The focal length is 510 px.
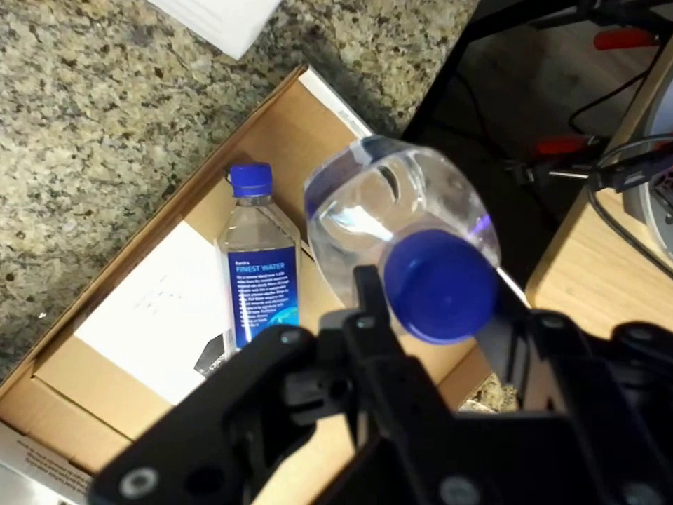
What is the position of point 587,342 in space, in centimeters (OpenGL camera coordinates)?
(6.0, -2.2, -12.3)

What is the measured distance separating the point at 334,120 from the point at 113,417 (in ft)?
1.057

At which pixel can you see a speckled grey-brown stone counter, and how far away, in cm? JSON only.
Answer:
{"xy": [59, 161], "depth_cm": 41.1}

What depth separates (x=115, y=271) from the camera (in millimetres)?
424

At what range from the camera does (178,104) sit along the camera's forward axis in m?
0.420

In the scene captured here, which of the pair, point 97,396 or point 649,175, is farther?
point 97,396

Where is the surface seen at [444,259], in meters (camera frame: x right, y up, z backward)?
(0.032, -0.002, -0.152)

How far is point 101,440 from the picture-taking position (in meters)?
0.472

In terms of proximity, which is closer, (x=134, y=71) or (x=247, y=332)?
(x=247, y=332)

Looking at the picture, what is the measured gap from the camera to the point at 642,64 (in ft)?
4.790

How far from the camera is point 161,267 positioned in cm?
42.0

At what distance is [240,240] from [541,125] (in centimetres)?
128.6

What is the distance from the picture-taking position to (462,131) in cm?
138.4

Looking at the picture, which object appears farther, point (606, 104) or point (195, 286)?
point (606, 104)

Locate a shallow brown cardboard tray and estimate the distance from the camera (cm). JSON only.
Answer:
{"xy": [102, 385], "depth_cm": 43.8}

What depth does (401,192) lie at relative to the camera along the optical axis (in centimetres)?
19.7

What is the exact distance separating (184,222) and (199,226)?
12 mm

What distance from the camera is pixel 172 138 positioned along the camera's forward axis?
0.425 metres

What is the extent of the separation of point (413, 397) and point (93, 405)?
0.428 meters
